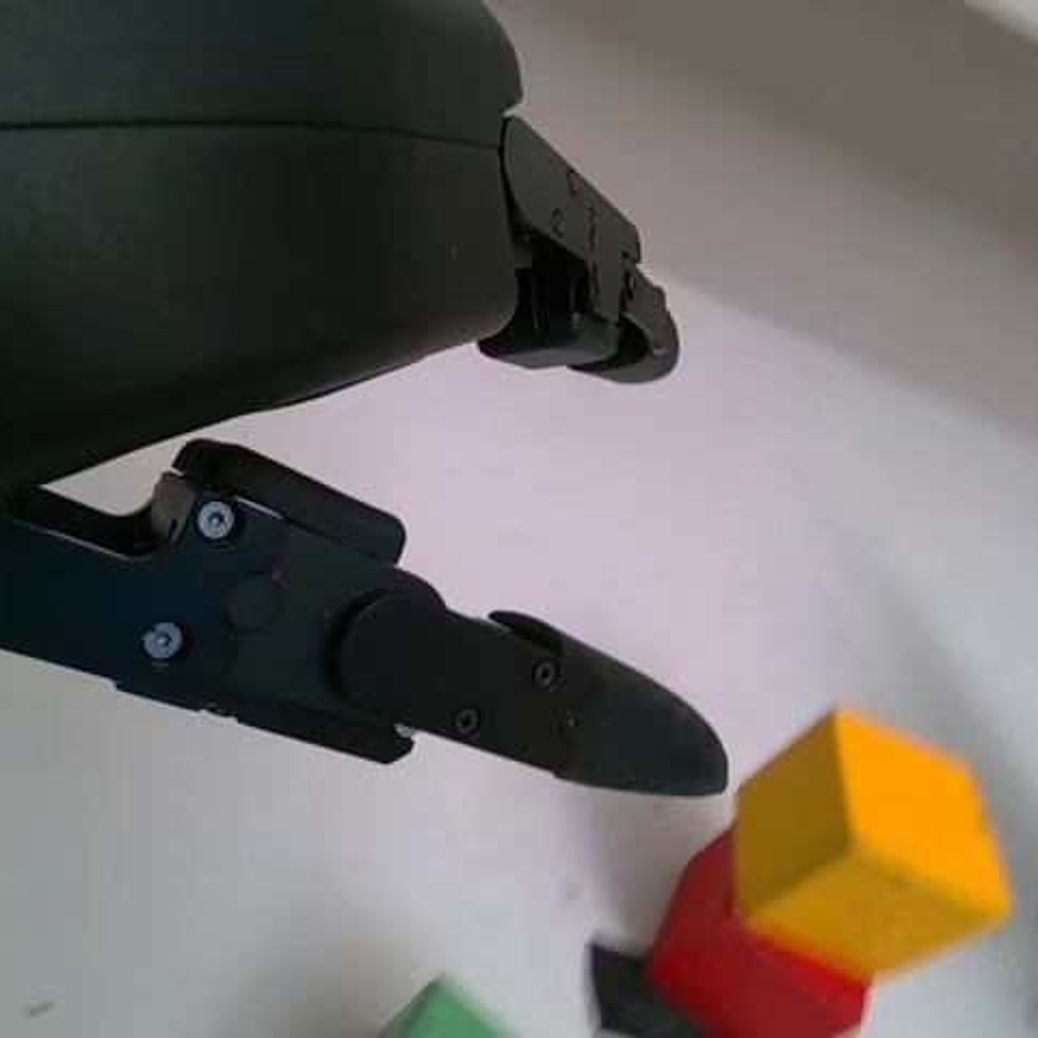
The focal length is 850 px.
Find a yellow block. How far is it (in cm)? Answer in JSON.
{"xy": [866, 844], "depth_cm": 20.3}
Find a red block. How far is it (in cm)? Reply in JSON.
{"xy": [744, 985], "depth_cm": 24.2}
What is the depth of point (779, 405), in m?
0.507
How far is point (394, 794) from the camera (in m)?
0.276
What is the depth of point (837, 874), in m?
0.208
